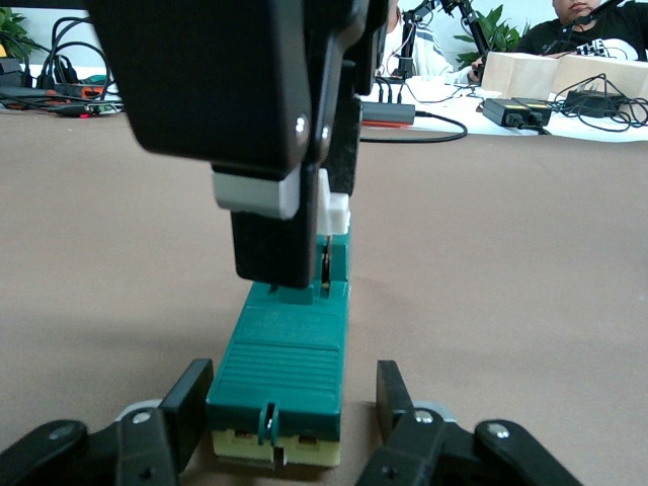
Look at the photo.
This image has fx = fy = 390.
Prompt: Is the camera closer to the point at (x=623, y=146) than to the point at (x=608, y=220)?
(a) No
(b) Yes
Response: a

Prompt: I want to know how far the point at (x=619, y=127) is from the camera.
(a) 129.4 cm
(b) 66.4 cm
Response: b

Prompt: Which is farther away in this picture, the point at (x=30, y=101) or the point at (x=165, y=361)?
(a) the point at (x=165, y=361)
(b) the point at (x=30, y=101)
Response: b

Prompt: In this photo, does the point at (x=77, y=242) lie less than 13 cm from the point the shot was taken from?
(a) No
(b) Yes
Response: a

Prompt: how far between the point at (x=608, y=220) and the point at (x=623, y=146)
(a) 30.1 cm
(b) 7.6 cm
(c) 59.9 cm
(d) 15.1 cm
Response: a

